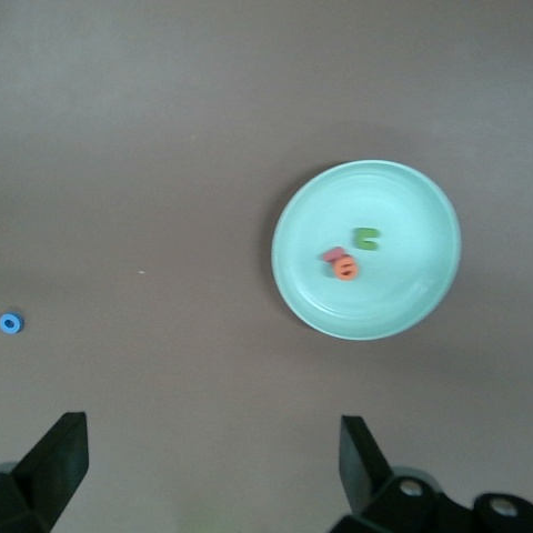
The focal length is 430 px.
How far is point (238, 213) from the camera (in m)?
0.476
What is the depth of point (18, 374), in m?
0.534
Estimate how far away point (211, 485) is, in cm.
57.1
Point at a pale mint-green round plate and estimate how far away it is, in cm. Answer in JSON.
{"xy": [404, 278], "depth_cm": 48.6}
